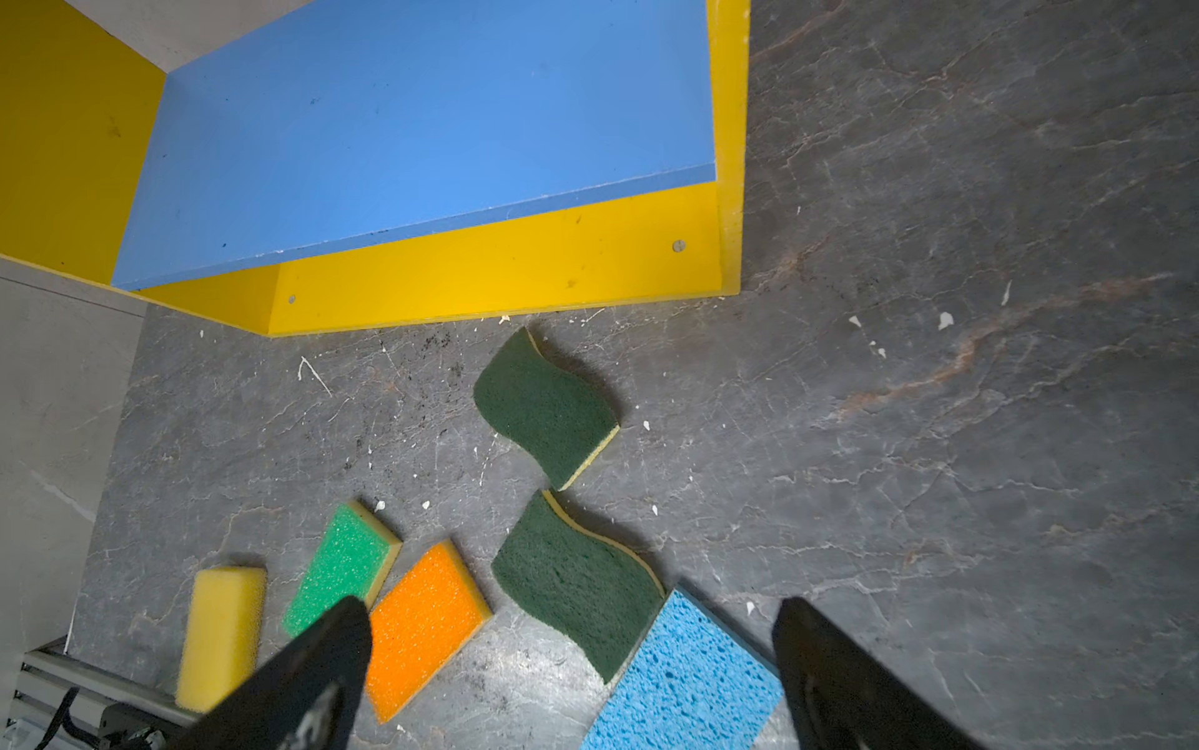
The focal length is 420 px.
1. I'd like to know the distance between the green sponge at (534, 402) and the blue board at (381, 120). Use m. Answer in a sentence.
The real-world distance between the green sponge at (534, 402) and the blue board at (381, 120) is approximately 0.202 meters.
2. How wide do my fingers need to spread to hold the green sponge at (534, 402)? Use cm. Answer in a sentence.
The estimated width of the green sponge at (534, 402) is 6.7 centimeters.
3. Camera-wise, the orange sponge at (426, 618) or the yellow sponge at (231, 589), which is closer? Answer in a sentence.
In this photo, of the orange sponge at (426, 618) and the yellow sponge at (231, 589), the one closer to the camera is the orange sponge.
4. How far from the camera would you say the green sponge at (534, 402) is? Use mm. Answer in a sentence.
Seen from the camera, the green sponge at (534, 402) lies at a depth of 323 millimeters.
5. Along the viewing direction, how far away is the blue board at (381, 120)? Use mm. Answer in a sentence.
The distance between the lens and the blue board at (381, 120) is 267 millimeters.
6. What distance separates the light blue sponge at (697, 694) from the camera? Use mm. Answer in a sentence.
From where the picture was taken, the light blue sponge at (697, 694) is about 255 millimeters away.
